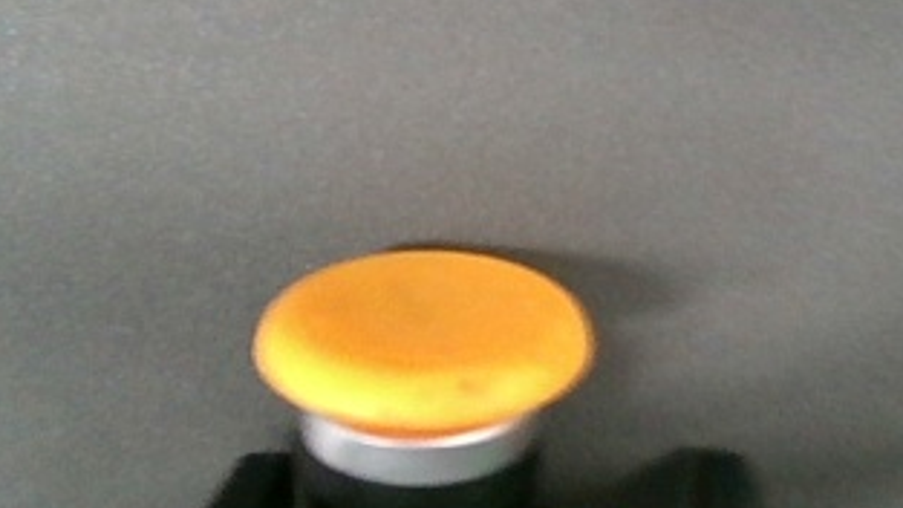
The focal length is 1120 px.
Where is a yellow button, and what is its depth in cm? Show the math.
Pixel: (405, 342)
Edge pixels: (255, 344), (592, 344)
Size in pixels = 592 - 255 = 337 px
Physical size: about 4.0 cm
Depth = focal length * physical size / size in pixels = 1120 * 4.0 / 337 = 13.3 cm
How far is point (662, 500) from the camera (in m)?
0.16
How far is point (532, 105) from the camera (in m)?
0.15
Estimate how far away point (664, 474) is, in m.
0.16
